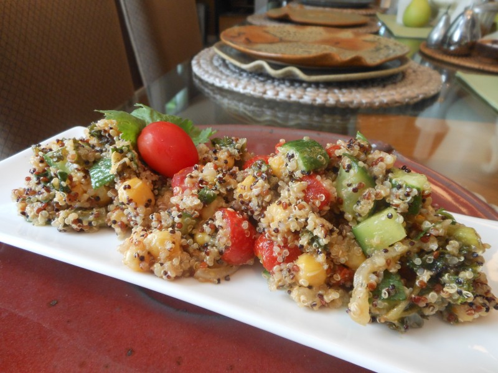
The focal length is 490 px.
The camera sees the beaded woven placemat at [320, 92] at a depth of 690 mm.
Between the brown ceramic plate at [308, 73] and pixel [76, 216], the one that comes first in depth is pixel [76, 216].
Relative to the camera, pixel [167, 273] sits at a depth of 365 mm.
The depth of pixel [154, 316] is 359 mm.
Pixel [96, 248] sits 393 mm from the camera.
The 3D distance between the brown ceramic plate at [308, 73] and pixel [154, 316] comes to 479 mm.
